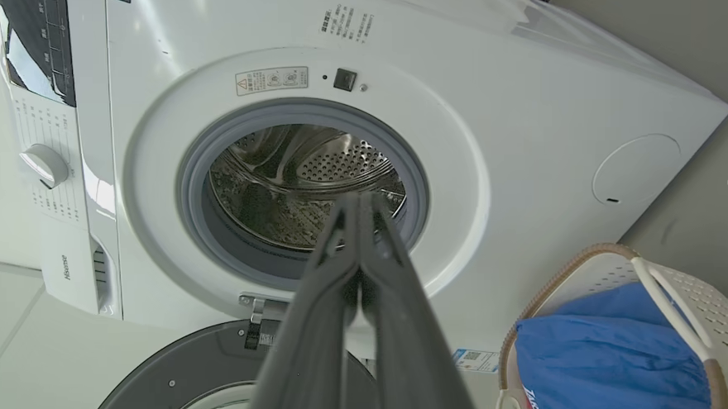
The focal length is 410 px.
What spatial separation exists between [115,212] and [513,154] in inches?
20.08

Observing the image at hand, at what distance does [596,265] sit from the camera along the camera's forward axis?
0.516 meters

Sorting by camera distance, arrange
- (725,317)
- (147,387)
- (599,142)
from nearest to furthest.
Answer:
(725,317)
(599,142)
(147,387)

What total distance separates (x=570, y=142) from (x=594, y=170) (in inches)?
2.42

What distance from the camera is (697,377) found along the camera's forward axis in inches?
17.07

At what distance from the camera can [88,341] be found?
124.0 centimetres

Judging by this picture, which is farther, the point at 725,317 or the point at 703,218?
the point at 703,218

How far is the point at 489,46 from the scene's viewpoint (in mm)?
408

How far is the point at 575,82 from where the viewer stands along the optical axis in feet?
1.441

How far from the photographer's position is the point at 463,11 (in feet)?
1.370

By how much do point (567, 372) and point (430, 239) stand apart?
23.7 centimetres

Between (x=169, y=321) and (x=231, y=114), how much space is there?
394 mm

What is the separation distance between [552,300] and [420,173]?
25.1cm

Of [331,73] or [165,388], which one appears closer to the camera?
[331,73]

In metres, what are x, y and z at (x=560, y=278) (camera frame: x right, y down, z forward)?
(0.255, 0.095, 0.543)

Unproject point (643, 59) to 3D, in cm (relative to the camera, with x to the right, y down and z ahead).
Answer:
(37.8, -19.8, 54.5)

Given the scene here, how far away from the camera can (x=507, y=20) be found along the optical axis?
45.9 cm

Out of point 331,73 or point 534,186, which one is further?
point 534,186

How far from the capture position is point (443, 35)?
0.398 m

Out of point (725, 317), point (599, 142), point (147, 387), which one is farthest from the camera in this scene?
point (147, 387)

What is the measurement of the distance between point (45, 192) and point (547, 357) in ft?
2.254

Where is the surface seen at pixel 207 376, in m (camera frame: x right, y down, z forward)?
(-0.225, 0.246, 0.590)

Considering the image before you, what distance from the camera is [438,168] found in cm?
52.4
